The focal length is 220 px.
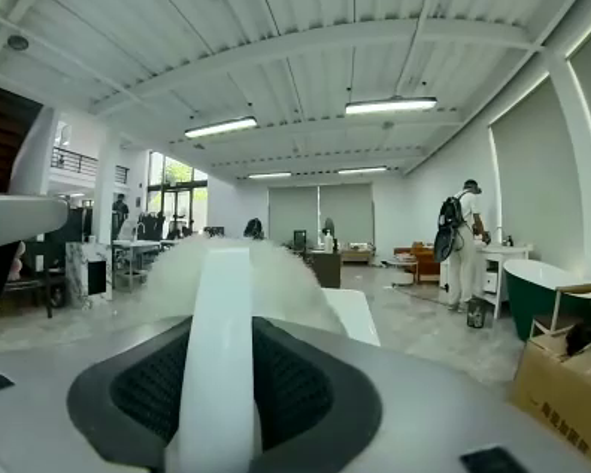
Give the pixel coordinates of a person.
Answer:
(461, 239)

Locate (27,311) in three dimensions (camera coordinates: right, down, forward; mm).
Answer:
(-2830, 1002, 1358)

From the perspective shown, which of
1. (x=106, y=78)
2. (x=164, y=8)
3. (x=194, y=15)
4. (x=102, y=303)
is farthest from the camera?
(x=102, y=303)

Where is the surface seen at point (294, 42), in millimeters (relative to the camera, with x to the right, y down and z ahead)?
(105, -1765, 1688)

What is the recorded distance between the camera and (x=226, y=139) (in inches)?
151.48

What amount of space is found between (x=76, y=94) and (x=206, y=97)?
1.888 m

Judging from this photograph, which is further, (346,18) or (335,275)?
(335,275)

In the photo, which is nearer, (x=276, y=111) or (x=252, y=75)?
(x=252, y=75)

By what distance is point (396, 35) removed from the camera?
1.570 meters

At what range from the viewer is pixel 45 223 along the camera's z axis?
10.0cm

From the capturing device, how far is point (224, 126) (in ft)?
9.410

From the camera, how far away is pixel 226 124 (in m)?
2.837

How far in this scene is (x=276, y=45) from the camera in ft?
5.616

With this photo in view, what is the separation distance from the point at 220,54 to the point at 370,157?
13.641 ft

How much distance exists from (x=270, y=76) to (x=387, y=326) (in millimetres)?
3250

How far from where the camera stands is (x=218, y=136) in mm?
3844

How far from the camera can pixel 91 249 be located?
2.010 m

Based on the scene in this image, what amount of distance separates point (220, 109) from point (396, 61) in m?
2.462
